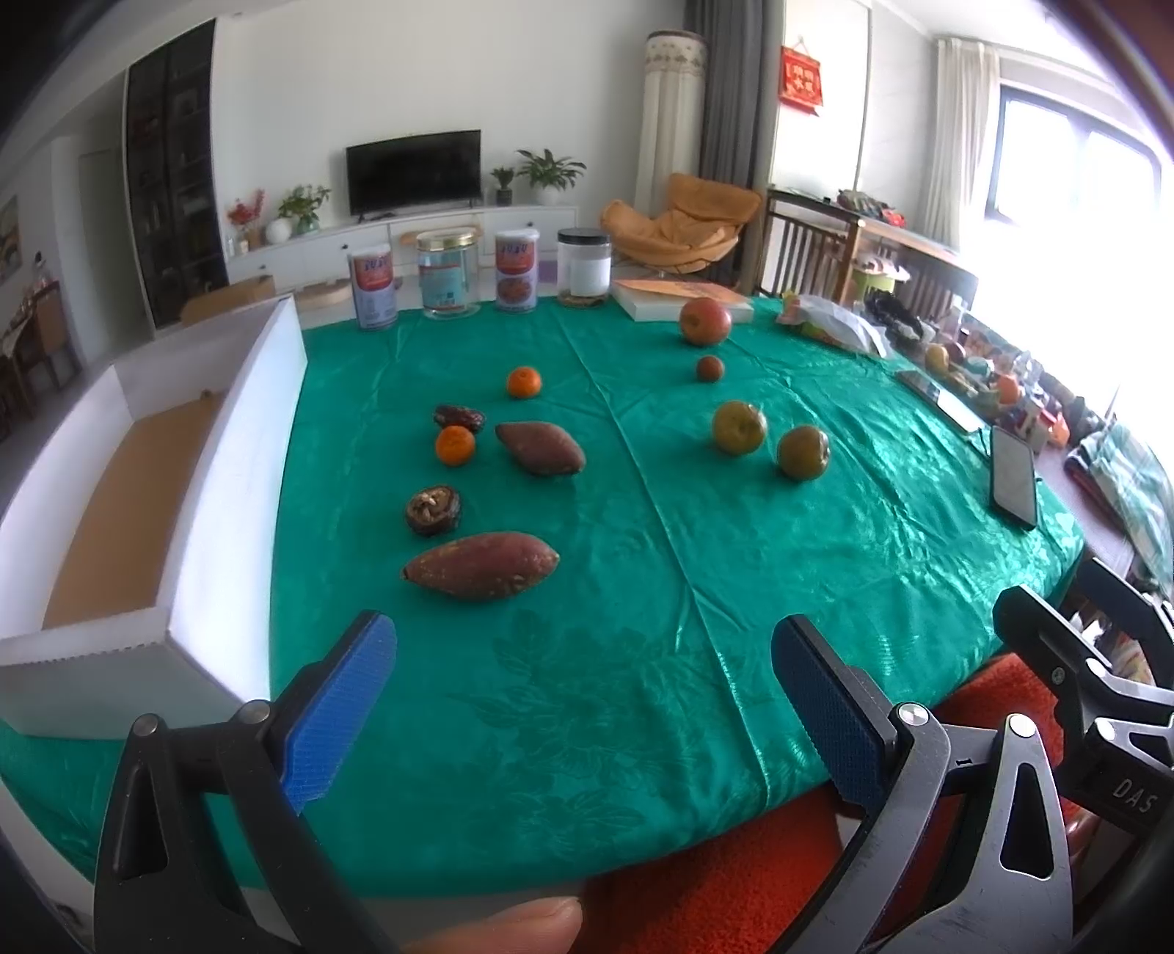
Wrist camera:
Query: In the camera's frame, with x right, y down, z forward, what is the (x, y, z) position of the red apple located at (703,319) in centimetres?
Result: 15.5, -21.2, 53.4
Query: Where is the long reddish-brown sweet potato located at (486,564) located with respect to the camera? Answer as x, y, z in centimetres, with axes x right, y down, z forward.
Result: -5.3, 4.4, 24.8
